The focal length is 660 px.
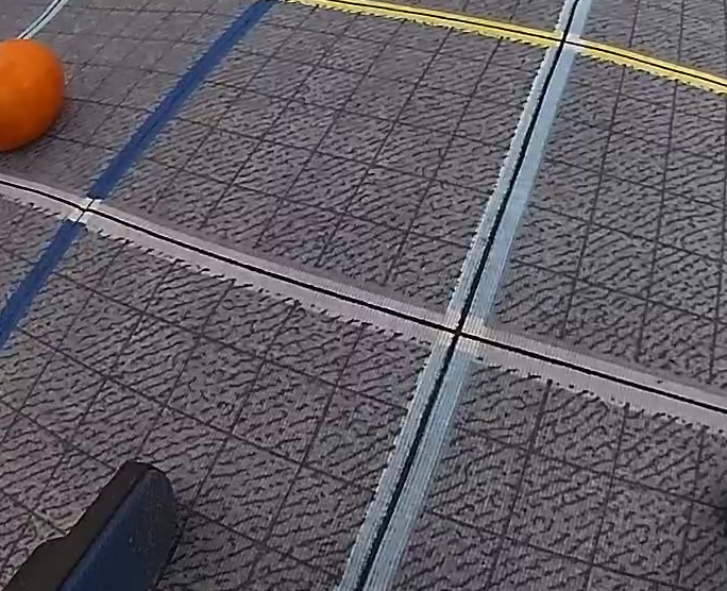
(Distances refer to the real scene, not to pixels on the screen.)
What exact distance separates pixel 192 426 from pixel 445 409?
0.050 metres

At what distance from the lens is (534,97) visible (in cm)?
17.2

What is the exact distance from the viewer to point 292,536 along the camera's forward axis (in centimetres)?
11.3

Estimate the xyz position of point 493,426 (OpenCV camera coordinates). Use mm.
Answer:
(24, 25, 119)

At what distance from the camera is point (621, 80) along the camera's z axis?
0.174 metres

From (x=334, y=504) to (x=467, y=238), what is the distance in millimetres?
66

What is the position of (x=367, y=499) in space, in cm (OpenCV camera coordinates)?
(0.0, 3.7, 11.4)

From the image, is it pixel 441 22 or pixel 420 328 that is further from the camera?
pixel 441 22

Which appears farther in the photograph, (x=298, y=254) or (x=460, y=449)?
(x=298, y=254)

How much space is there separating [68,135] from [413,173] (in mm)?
110

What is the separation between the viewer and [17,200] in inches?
6.76

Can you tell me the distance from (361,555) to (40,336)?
91 millimetres

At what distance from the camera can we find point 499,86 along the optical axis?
0.577 ft

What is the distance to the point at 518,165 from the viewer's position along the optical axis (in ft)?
0.516

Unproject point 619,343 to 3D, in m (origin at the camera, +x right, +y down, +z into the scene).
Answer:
(0.052, 0.010, 0.126)

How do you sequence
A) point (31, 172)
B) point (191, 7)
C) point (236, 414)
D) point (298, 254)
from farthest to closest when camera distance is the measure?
1. point (191, 7)
2. point (31, 172)
3. point (298, 254)
4. point (236, 414)

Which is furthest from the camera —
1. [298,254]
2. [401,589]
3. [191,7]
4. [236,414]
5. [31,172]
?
[191,7]

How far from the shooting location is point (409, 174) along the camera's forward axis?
159mm

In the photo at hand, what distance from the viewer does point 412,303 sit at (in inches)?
5.41

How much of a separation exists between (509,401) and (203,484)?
6.1cm

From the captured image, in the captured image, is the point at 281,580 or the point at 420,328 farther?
the point at 420,328

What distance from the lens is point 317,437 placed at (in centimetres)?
12.3

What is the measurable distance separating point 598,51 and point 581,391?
11.6 cm
